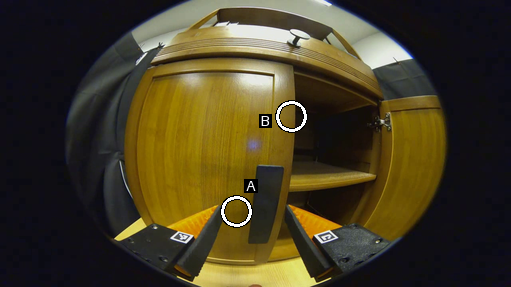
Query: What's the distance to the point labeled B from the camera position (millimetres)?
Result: roughly 180 millimeters
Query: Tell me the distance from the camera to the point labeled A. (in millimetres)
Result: roughly 178 millimeters
